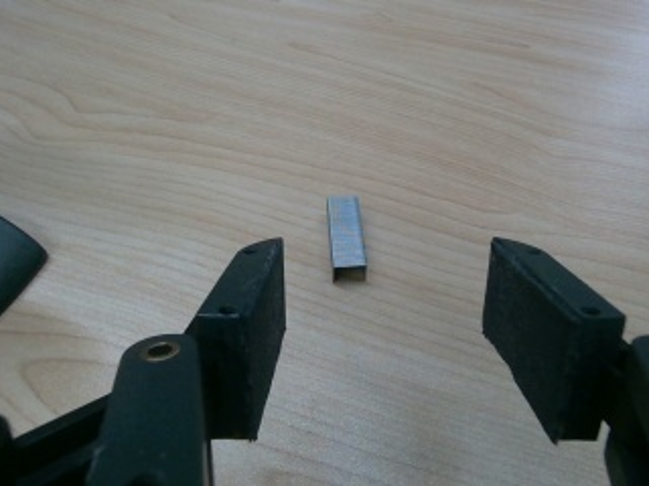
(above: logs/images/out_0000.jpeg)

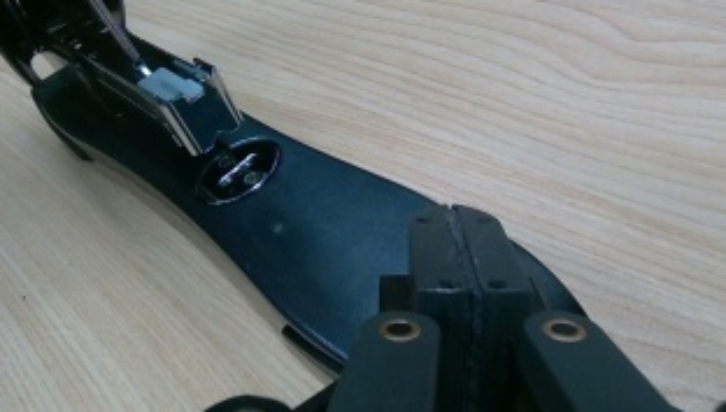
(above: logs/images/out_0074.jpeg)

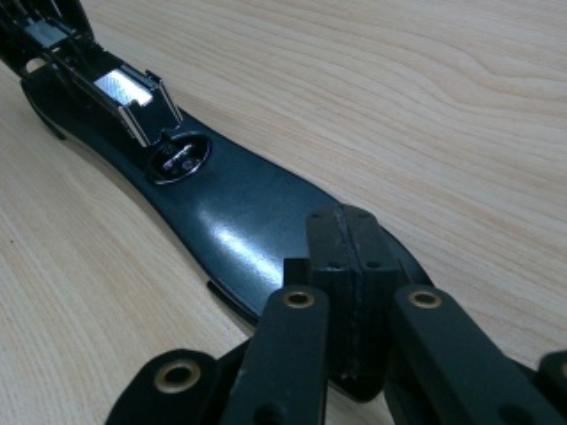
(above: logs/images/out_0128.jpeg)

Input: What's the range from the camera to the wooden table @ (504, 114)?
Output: 0.155 m.
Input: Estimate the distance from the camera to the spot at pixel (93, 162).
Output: 0.191 m.
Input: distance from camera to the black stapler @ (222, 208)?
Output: 0.135 m.
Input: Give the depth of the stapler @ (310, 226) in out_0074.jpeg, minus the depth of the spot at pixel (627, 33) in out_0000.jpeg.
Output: -0.156 m.
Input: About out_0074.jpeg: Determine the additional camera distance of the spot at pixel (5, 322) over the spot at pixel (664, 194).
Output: 0.036 m.
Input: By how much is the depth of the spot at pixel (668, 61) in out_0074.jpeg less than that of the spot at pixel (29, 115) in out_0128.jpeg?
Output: 0.066 m.
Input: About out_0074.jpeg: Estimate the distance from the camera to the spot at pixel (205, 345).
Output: 0.139 m.
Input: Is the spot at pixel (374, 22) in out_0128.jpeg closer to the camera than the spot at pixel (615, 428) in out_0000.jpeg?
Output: No.
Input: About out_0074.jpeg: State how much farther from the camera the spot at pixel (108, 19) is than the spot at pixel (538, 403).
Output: 0.110 m.
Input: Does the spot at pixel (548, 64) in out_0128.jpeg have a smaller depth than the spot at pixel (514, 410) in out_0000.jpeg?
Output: No.
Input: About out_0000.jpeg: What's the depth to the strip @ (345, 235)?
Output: 0.169 m.
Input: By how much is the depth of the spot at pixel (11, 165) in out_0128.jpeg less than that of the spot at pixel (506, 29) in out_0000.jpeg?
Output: 0.089 m.
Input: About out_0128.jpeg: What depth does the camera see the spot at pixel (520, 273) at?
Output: 0.116 m.
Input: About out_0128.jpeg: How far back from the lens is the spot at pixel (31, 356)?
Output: 0.134 m.
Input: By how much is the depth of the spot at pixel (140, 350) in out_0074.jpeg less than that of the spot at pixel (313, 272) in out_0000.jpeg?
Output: 0.026 m.
